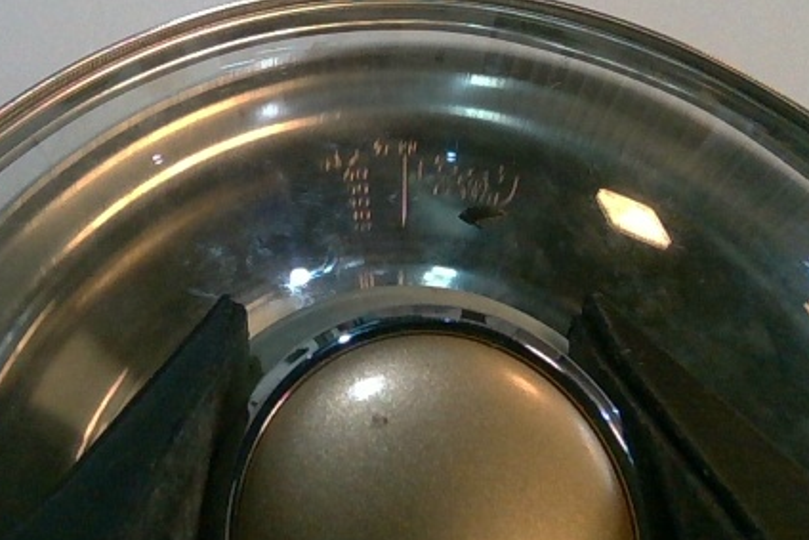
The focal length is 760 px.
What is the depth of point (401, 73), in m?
0.188
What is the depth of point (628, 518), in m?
0.075
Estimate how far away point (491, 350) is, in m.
0.086
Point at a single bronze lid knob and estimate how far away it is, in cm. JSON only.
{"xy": [434, 493], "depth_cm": 7.9}
